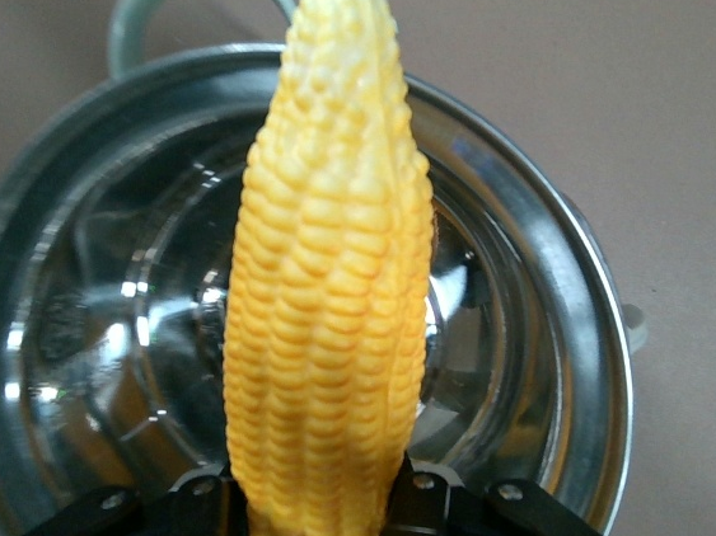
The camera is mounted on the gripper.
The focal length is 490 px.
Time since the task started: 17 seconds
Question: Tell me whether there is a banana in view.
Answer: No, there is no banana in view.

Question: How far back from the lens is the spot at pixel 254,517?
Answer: roughly 12.1 centimetres

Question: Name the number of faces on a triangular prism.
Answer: A triangular prism has five faces.

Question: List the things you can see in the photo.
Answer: I can see a yellow corn cob, a shiny round metal pan or bowl, a pale loop handle, parts of a black gripper and a plain greyish-brown surface.

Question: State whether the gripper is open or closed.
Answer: Partly open, with its jaws apart.

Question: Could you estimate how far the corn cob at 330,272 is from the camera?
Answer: roughly 9.8 centimetres

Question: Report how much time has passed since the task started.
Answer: 17 seconds have passed since the task started.

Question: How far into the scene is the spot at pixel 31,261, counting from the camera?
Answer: roughly 18.0 centimetres

